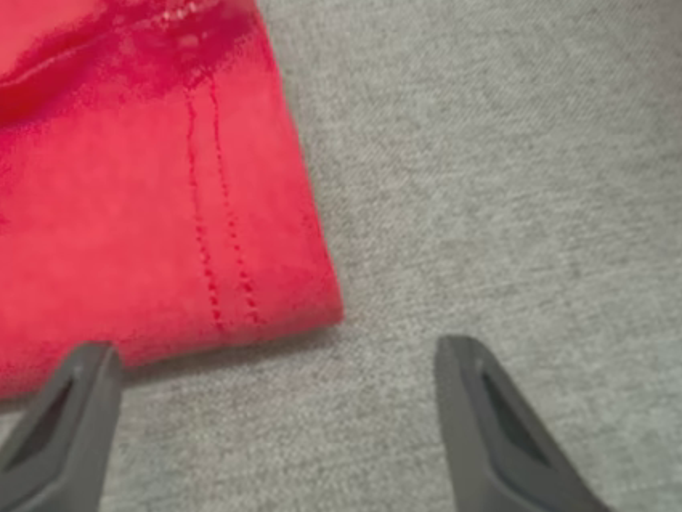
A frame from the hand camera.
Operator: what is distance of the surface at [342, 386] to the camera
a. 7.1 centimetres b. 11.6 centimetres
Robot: b
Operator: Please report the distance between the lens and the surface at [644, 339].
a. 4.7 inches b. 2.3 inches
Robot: a
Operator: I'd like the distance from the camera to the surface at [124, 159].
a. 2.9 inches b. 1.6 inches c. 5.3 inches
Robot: c
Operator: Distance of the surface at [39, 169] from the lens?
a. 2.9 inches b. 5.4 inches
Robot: b
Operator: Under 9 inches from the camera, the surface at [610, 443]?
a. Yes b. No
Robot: a
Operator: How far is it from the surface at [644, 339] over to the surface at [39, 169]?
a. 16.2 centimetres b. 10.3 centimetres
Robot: b
